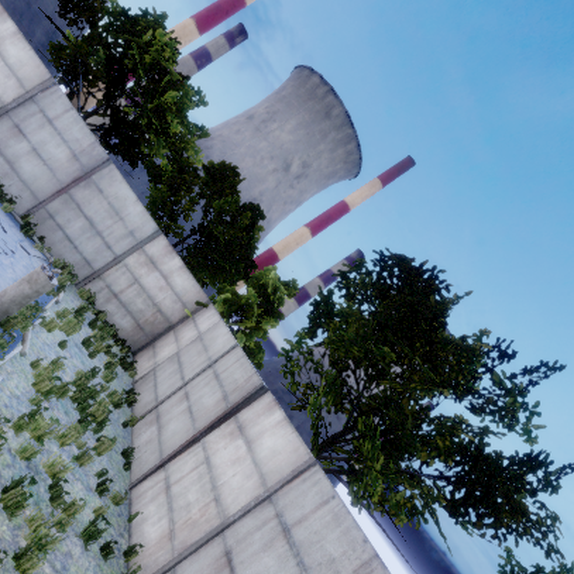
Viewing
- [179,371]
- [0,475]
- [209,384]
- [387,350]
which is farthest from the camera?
[179,371]

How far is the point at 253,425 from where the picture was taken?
9112 millimetres

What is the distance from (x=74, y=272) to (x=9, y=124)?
5149mm

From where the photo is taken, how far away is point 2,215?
554 inches

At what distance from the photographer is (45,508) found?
647cm

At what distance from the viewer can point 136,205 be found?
16.6 m

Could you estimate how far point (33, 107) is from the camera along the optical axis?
49.9 feet

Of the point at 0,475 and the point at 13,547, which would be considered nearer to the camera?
the point at 13,547

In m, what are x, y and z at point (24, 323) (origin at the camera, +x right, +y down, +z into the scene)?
(-5.80, 0.83, 9.73)

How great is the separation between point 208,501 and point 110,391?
5.34 metres

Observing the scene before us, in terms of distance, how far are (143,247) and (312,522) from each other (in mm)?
13054

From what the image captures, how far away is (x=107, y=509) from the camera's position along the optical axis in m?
7.57

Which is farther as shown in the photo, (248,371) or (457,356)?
(248,371)

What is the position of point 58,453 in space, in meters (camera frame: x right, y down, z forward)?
(-4.15, 3.03, 7.82)

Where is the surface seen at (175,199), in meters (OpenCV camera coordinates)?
(-5.02, -3.83, 20.41)

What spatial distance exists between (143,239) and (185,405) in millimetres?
7838

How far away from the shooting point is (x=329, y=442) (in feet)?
38.2

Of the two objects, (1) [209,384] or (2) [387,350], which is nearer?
(2) [387,350]

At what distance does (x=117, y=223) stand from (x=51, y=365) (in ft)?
27.3

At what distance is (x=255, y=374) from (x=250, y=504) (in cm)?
377

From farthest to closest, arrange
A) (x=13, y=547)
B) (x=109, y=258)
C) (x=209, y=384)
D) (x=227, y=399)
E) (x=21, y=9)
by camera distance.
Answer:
(x=21, y=9) > (x=109, y=258) > (x=209, y=384) > (x=227, y=399) > (x=13, y=547)

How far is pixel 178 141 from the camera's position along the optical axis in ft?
82.1

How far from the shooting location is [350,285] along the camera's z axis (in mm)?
11898
